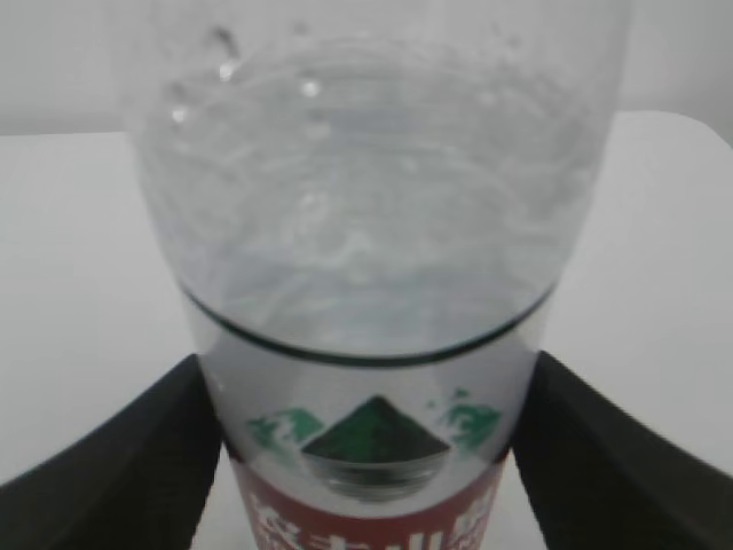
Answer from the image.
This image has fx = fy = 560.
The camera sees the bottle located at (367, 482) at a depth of 3 in.
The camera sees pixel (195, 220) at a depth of 11 in.
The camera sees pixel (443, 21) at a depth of 15 in.
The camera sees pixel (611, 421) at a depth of 3 in.
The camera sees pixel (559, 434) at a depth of 4 in.
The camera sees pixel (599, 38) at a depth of 15 in.
